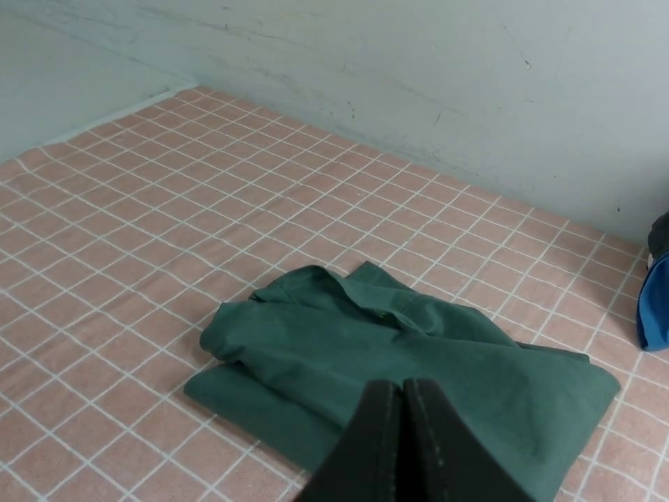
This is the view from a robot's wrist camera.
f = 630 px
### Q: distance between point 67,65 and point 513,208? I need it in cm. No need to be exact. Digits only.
84

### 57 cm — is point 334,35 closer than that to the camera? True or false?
false

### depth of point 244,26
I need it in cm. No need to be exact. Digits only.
101

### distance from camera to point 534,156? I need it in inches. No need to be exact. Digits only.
31

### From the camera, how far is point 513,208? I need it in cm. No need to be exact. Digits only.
82

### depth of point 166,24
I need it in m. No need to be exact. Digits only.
1.12

